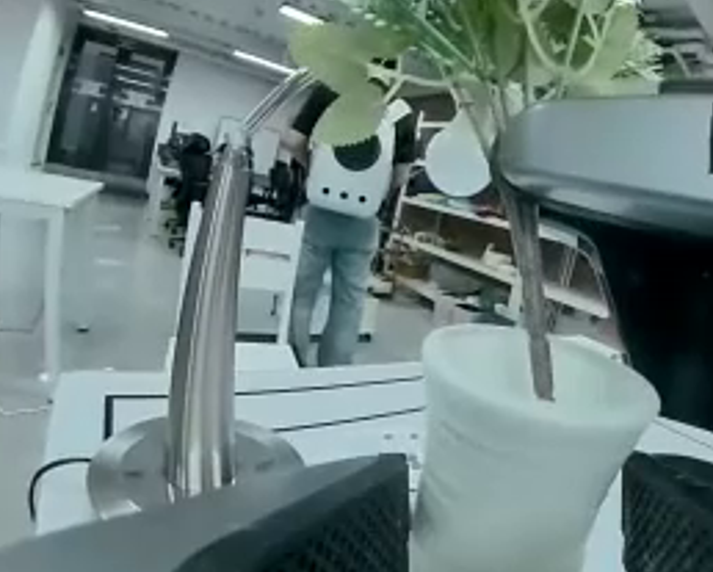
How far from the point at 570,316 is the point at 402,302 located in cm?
157.3

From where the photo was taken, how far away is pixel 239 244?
24.8cm

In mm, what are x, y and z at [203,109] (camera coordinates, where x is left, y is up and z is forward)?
(2168, 2293, 5592)

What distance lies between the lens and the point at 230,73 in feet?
17.767

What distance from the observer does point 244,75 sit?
5.442 metres

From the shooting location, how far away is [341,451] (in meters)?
0.392

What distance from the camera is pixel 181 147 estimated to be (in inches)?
168.01

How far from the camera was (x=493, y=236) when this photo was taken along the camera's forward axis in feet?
12.461

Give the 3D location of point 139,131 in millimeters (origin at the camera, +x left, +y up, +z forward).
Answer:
(3121, 2034, 5767)

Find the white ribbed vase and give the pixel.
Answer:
(504, 559)

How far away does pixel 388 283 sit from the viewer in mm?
4113

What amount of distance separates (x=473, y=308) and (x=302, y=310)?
5.598ft

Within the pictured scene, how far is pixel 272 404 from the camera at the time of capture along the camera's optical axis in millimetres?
462
